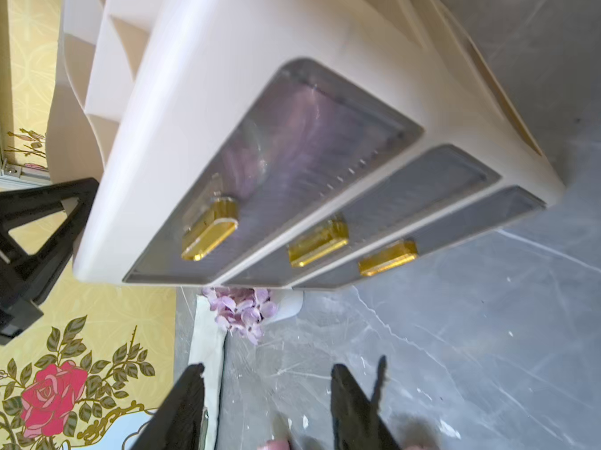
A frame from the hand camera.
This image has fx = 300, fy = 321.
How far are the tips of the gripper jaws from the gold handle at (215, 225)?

It's 6.4 centimeters.

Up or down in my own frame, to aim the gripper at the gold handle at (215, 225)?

Move the gripper up.

